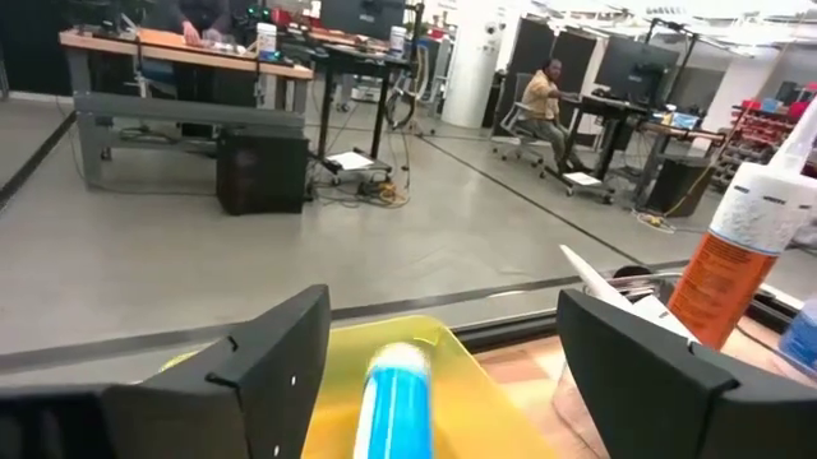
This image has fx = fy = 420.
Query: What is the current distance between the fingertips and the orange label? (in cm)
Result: 30.6 centimeters
